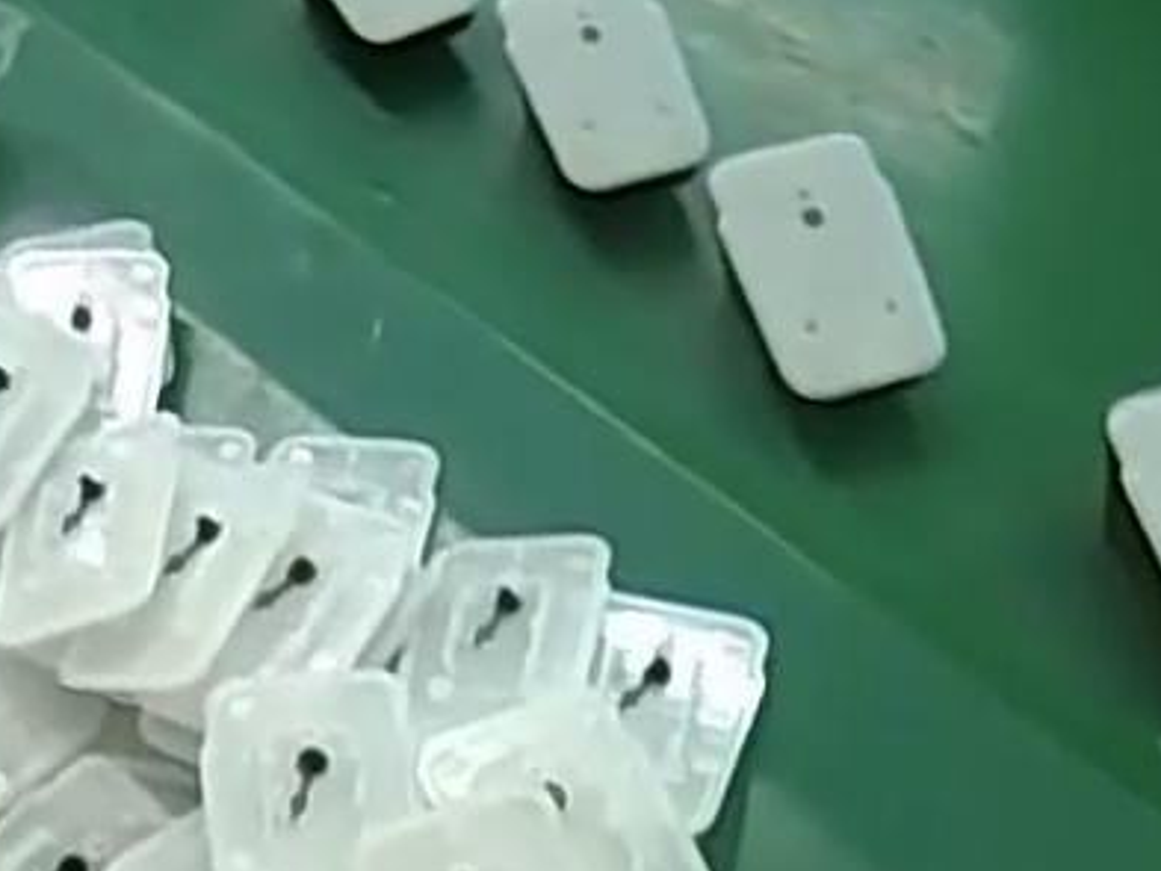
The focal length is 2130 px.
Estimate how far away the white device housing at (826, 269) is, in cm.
53.5
